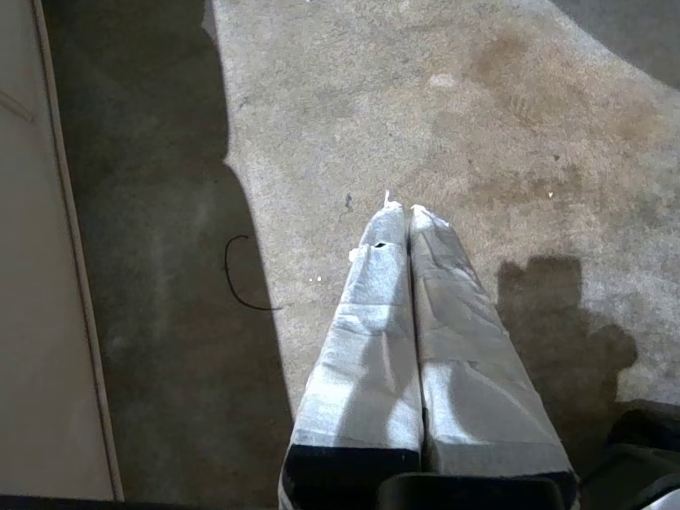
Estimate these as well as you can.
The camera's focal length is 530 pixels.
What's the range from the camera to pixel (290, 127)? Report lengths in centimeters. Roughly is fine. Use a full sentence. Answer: From the lens, pixel (290, 127) is about 59 cm away.
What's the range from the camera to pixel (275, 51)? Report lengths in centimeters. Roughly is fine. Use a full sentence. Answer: From the lens, pixel (275, 51) is about 59 cm away.
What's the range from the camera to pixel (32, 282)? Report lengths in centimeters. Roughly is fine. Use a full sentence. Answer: From the lens, pixel (32, 282) is about 35 cm away.
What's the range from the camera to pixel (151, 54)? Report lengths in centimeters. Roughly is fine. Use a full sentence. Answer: From the lens, pixel (151, 54) is about 59 cm away.
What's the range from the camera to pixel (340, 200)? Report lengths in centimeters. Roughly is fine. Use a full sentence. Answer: From the lens, pixel (340, 200) is about 58 cm away.
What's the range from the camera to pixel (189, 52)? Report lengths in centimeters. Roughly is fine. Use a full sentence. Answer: From the lens, pixel (189, 52) is about 59 cm away.
